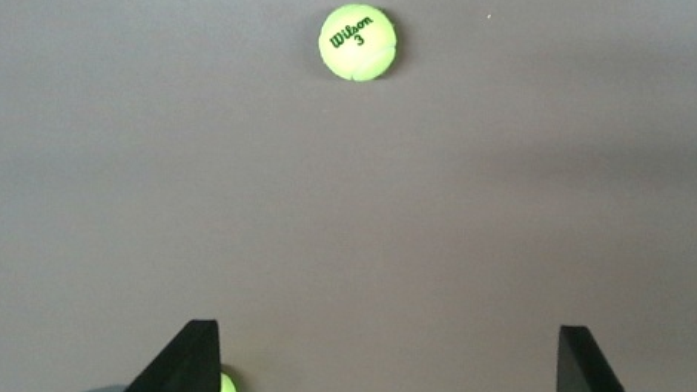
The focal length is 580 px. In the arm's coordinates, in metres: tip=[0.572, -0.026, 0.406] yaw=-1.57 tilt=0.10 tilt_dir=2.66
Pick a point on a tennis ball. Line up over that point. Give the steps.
Tennis ball: pixel (356, 37)
Going straight down, the gripper lands at: (435, 128)
Offset right in the picture: about -0.065 m
Offset up in the picture: about 0.089 m
Picture right, in the arm's axes = (cos(yaw), sin(yaw)) = (cos(-1.57), sin(-1.57)) = (0.001, -1.000)
Picture up, in the arm's axes = (-sin(yaw), cos(yaw)) = (1.000, 0.001)
Move = offset right * picture right + offset up * picture up = -0.065 * (0.001, -1.000) + 0.089 * (1.000, 0.001) = (0.089, 0.065) m
Goal = tip + move = (0.572, -0.026) + (0.089, 0.065) = (0.661, 0.039) m
Distance to move = sqrt(0.089^2 + 0.065^2) = 0.110 m
Already lined up (within 0.02 m)? 0.110 >= 0.02, so no
